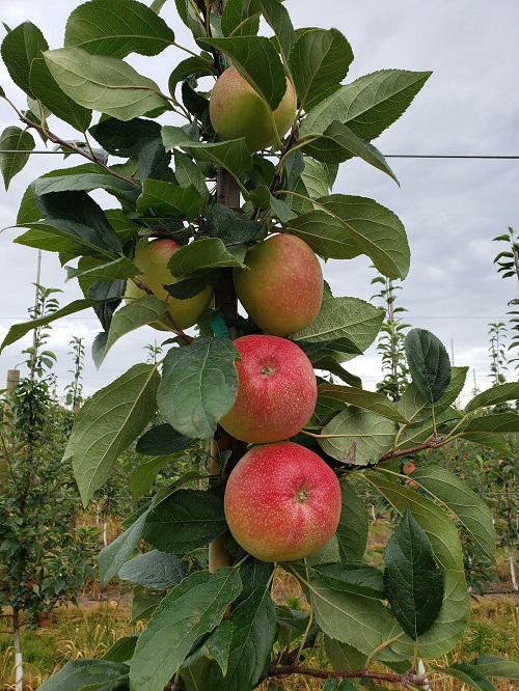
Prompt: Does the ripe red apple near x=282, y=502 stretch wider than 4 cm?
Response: Yes.

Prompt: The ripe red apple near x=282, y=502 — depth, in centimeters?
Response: Around 60.6 cm.

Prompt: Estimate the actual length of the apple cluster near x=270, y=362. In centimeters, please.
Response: Around 32.8 cm.

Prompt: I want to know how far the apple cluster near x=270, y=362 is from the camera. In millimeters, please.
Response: Around 614 mm.

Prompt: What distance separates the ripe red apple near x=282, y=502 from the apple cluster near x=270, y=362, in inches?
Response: Around 3.6 in.

